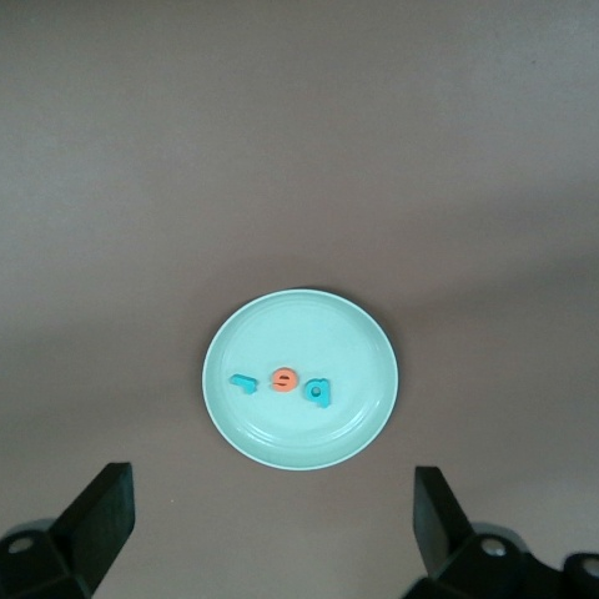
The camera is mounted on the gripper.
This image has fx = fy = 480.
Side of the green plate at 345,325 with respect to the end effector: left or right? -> Right
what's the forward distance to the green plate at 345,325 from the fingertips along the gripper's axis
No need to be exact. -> 0.33 m
